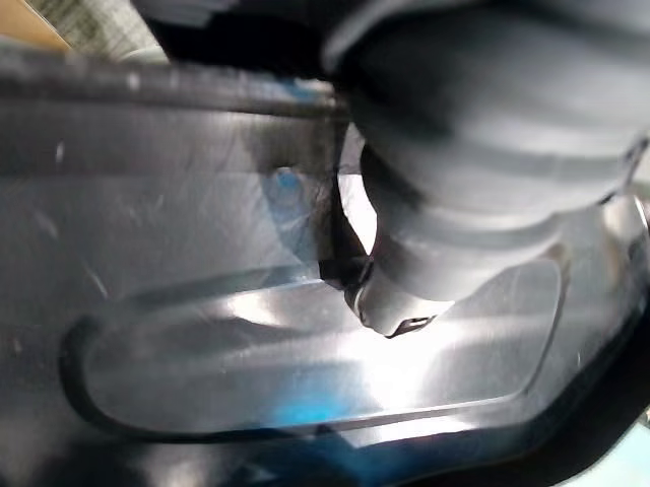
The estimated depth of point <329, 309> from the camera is 0.119 m.
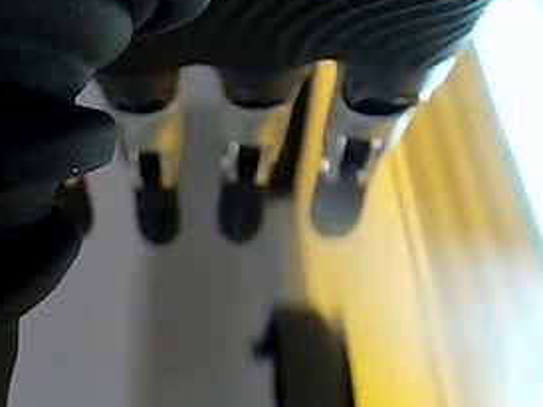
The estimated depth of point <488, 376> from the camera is 0.273 m.
